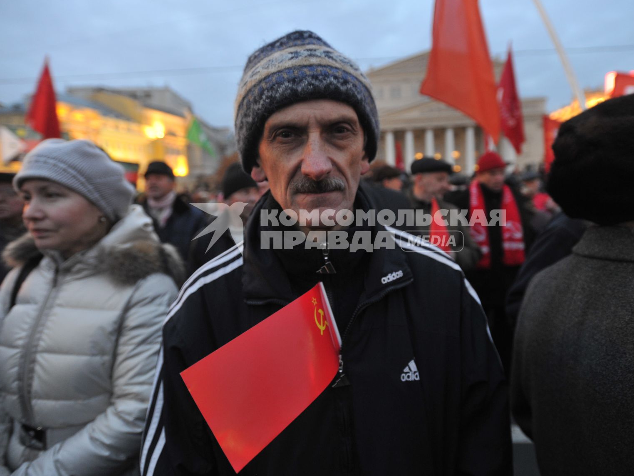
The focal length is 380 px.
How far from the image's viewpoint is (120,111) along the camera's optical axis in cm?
3999

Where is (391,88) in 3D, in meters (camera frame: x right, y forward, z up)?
(10.46, 51.58, 20.71)

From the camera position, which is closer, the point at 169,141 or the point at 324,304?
the point at 324,304

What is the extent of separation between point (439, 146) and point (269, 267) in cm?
5352

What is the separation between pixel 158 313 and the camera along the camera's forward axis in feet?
5.88

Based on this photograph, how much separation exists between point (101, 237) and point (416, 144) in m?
51.6

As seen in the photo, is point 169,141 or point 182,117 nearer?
point 169,141

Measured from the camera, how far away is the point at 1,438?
1.83 meters

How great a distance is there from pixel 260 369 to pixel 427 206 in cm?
333

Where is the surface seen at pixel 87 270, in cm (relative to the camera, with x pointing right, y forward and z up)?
(-105, 184, -15)

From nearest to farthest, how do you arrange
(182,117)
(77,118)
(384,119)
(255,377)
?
1. (255,377)
2. (77,118)
3. (182,117)
4. (384,119)

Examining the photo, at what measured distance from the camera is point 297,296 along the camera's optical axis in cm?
128

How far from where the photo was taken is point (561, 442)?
4.06 ft

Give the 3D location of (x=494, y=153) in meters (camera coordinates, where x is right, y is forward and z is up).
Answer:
(2.23, 4.57, 1.05)

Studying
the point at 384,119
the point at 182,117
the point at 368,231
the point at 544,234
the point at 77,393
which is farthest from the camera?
the point at 384,119

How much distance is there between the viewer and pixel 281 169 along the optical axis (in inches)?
49.8

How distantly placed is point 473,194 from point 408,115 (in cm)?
4544

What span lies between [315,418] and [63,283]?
4.45 feet

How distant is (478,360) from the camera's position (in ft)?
4.17

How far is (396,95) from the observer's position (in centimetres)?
5173

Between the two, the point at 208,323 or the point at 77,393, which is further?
the point at 77,393

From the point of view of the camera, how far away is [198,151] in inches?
1210

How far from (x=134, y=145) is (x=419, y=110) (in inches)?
1252
